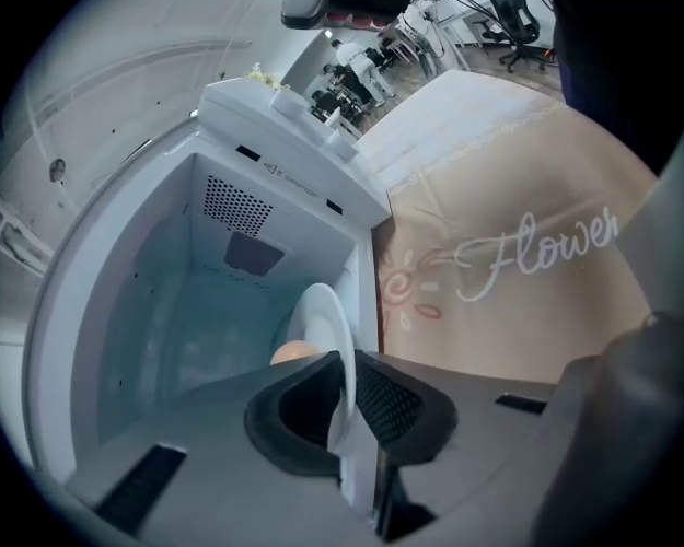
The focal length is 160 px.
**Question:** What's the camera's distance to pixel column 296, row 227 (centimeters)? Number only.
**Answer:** 16.3

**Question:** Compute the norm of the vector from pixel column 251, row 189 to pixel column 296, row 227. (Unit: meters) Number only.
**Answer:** 0.056

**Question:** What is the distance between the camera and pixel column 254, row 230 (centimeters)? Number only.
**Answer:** 16.7

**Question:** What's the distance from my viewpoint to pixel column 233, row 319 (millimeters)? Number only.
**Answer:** 268

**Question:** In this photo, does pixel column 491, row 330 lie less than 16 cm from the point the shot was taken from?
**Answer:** Yes.

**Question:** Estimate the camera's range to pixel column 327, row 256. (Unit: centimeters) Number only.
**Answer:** 19.8

